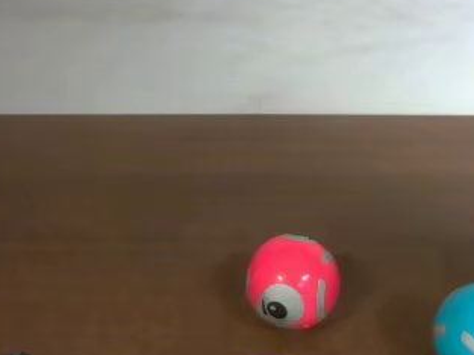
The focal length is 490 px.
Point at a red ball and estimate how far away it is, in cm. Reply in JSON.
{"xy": [294, 272], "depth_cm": 29.1}
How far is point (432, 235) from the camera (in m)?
0.40
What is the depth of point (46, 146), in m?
0.55
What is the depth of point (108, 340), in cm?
31.3
